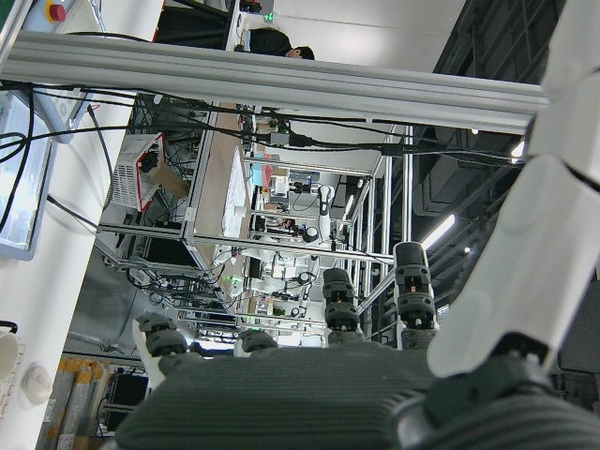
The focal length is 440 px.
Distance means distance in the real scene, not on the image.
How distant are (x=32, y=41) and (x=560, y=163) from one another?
0.638m

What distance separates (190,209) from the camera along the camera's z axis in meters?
2.260

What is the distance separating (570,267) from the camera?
8.9 cm

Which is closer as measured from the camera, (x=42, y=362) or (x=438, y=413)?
(x=438, y=413)

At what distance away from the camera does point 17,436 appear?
93.4 cm

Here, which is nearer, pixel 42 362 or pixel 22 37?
pixel 22 37

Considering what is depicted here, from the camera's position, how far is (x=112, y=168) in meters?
1.251

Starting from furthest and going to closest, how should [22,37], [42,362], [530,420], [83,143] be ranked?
1. [83,143]
2. [42,362]
3. [22,37]
4. [530,420]

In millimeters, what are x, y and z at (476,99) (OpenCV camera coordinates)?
(217, -158, 537)

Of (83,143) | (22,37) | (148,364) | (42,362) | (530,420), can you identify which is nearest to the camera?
(530,420)

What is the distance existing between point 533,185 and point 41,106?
86.2 cm

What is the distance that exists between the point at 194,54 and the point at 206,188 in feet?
6.286

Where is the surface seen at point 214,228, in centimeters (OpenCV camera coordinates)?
(-54.6, 0.1, 273.1)

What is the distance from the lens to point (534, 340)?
9.0 centimetres

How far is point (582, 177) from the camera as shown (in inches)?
3.67

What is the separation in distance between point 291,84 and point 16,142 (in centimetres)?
35.5

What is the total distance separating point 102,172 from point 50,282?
341 mm

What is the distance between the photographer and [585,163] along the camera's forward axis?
94 millimetres

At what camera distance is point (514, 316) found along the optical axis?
0.091 meters

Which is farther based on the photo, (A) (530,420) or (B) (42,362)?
(B) (42,362)

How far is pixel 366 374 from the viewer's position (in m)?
0.114

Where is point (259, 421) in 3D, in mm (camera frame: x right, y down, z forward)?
(-9, 42, 94)
